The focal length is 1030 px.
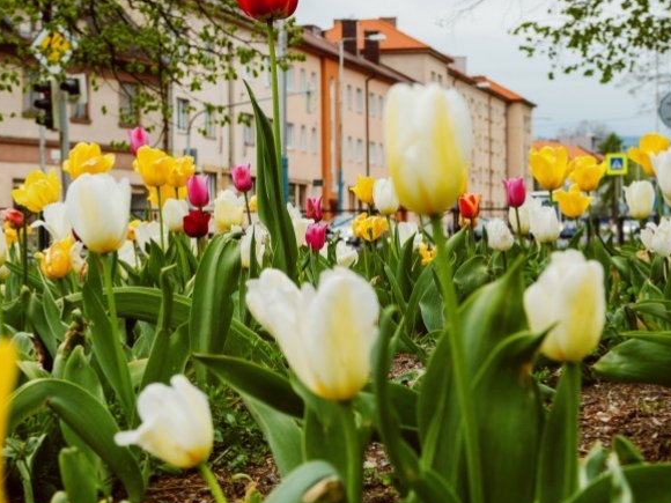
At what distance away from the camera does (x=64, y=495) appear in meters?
1.28

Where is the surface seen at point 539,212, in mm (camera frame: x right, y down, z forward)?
(796, -154, 4030)

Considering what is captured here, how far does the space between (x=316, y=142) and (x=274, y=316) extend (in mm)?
45955

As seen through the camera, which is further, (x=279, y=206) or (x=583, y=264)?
(x=279, y=206)

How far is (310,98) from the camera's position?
150 feet

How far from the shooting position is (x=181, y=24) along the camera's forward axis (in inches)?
533

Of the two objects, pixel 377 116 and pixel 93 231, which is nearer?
pixel 93 231

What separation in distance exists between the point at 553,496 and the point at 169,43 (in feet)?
42.4

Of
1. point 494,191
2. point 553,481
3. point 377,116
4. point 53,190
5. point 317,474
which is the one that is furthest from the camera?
point 494,191

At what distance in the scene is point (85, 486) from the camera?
1.27 meters

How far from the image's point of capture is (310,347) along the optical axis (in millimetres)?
969

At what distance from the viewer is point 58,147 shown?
2853cm

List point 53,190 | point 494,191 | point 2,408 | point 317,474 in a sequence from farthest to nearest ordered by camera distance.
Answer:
point 494,191 > point 53,190 > point 317,474 > point 2,408

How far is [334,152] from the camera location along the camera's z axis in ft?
160

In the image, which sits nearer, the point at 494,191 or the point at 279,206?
the point at 279,206

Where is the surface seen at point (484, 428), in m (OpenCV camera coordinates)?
(0.16, 0.19, 1.12)

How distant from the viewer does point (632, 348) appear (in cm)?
208

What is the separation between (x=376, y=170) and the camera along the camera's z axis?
56.3m

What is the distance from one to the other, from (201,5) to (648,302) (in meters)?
12.5

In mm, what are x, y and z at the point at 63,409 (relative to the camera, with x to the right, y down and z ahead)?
(-400, 233, 1517)

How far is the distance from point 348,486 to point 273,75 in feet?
3.69

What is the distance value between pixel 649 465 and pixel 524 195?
331 centimetres

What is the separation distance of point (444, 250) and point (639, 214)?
282cm
